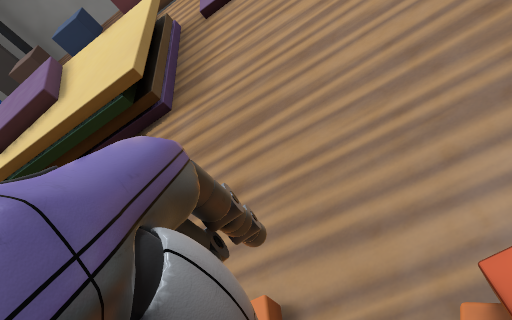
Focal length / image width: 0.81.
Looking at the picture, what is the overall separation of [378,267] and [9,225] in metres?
0.317

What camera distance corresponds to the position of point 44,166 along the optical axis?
32.43 inches

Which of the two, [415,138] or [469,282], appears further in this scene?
[415,138]

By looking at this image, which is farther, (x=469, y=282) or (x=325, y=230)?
(x=325, y=230)

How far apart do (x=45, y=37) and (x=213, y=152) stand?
475.4 cm

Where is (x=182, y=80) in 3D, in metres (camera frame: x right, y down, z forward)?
(-0.145, -0.157, 0.829)

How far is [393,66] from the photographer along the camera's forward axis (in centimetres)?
47.9

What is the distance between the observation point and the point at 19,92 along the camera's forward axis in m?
0.992

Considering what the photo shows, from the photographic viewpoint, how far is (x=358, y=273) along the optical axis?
13.64 inches

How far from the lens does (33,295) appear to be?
0.059 meters

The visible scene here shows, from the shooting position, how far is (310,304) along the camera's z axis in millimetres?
355

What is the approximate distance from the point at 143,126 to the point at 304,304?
1.746ft

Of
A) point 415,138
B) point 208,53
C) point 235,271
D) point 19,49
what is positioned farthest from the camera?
point 19,49

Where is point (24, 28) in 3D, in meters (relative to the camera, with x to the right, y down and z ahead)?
(-2.480, -1.409, 4.493)

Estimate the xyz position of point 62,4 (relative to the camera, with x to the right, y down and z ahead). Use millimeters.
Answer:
(-2013, -1618, 4363)

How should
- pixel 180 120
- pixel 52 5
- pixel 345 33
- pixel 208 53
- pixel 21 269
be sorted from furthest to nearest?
pixel 52 5 > pixel 208 53 > pixel 180 120 > pixel 345 33 > pixel 21 269

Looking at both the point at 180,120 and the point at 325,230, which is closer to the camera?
the point at 325,230

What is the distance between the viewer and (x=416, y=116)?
0.413m

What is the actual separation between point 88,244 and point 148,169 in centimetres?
3.8

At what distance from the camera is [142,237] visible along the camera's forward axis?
8.9 cm

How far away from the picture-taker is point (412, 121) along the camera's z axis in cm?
41.2

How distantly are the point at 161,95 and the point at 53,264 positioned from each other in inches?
29.14

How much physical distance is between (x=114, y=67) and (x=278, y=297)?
56.8 centimetres
